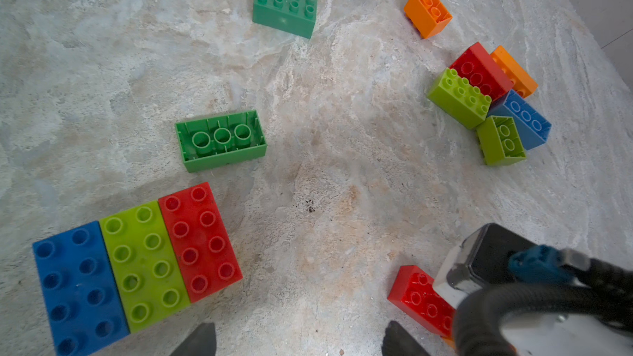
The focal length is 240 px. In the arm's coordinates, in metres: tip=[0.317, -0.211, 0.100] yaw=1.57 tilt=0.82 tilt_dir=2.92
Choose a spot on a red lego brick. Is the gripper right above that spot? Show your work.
Red lego brick: pixel (197, 231)
Spot straight below the gripper: (272, 307)
Offset right in the picture ~ -0.052 m
Offset up in the picture ~ 0.044 m
Picture right, in the arm's axes = (cos(yaw), sin(yaw)) = (cos(1.57), sin(1.57)) = (0.001, 1.000)
Picture up, in the arm's axes = (-sin(yaw), cos(yaw)) = (-1.000, 0.001)
Move = offset right * picture right + offset up * picture up = -0.052 * (0.001, 1.000) + 0.044 * (-1.000, 0.001) = (-0.044, -0.052) m
New position = tip + move = (0.317, -0.211) + (-0.044, -0.052) = (0.273, -0.263) m
Length of the move = sqrt((-0.044)**2 + (-0.052)**2) = 0.068 m
Lined up (within 0.02 m)? 0.068 >= 0.02, so no
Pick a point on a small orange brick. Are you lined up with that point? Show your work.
Small orange brick: pixel (430, 16)
Spot straight below the gripper: (272, 307)
Offset right in the picture ~ 0.168 m
Offset up in the picture ~ 0.289 m
Picture right, in the arm's axes = (cos(yaw), sin(yaw)) = (cos(1.57), sin(1.57)) = (0.001, 1.000)
Picture up, in the arm's axes = (-sin(yaw), cos(yaw)) = (-1.000, 0.001)
Move = offset right * picture right + offset up * picture up = 0.168 * (0.001, 1.000) + 0.289 * (-1.000, 0.001) = (-0.289, 0.168) m
New position = tip + move = (0.317, -0.211) + (-0.289, 0.168) = (0.028, -0.043) m
Length of the move = sqrt((-0.289)**2 + 0.168**2) = 0.334 m
Lined up (within 0.02 m)? 0.334 >= 0.02, so no
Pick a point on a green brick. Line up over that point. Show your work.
Green brick: pixel (150, 284)
Spot straight below the gripper: (272, 307)
Offset right in the picture ~ -0.073 m
Offset up in the picture ~ 0.016 m
Picture right, in the arm's axes = (cos(yaw), sin(yaw)) = (cos(1.57), sin(1.57)) = (0.001, 1.000)
Picture up, in the arm's axes = (-sin(yaw), cos(yaw)) = (-1.000, 0.001)
Move = offset right * picture right + offset up * picture up = -0.073 * (0.001, 1.000) + 0.016 * (-1.000, 0.001) = (-0.016, -0.073) m
New position = tip + move = (0.317, -0.211) + (-0.016, -0.073) = (0.301, -0.284) m
Length of the move = sqrt((-0.016)**2 + (-0.073)**2) = 0.075 m
Already lined up (within 0.02 m)? 0.075 >= 0.02, so no
